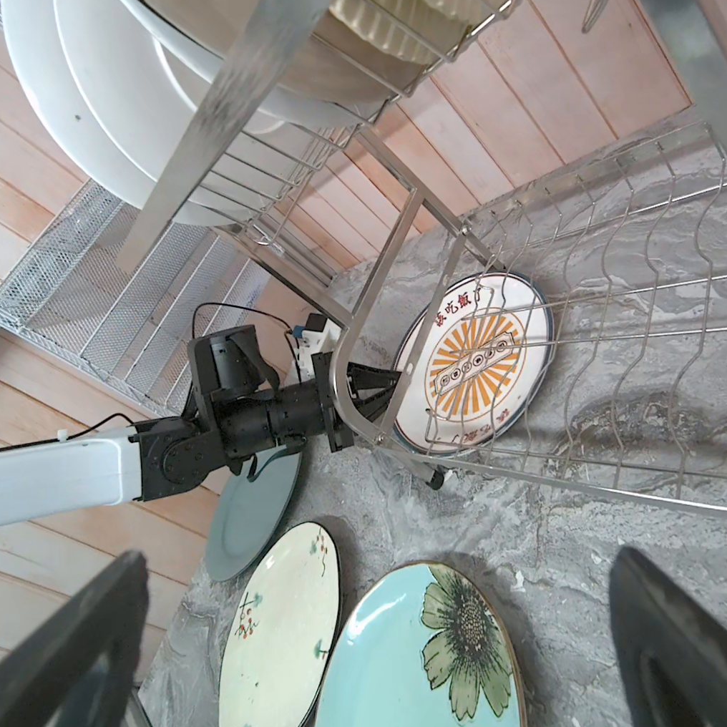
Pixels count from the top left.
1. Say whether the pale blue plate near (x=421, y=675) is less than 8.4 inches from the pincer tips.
no
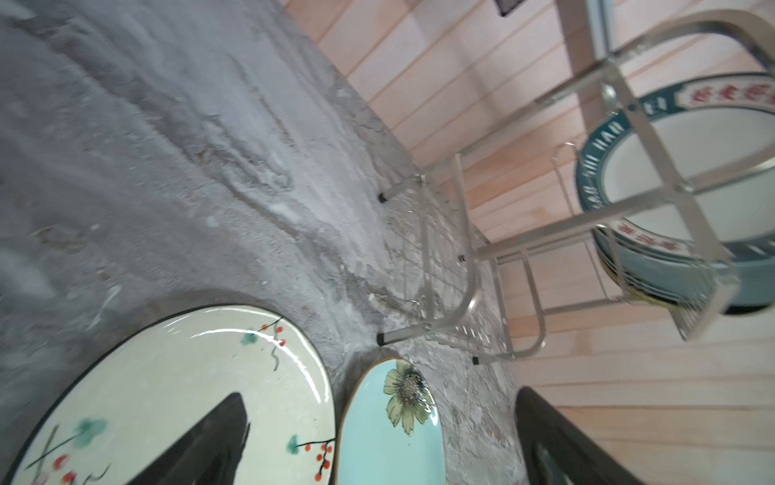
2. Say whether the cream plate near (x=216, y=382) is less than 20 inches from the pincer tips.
yes
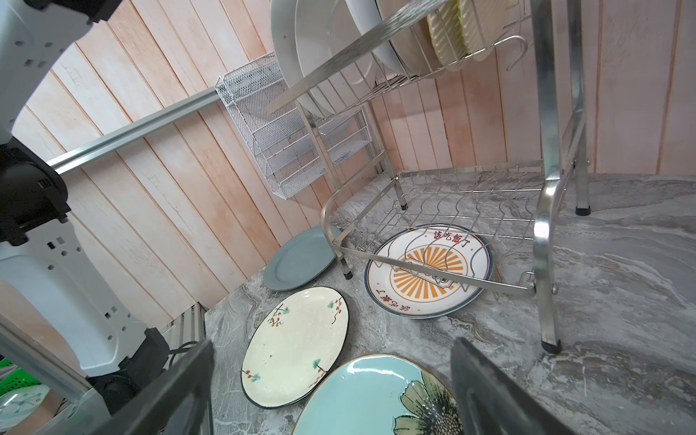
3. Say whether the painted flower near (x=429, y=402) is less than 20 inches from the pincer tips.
yes
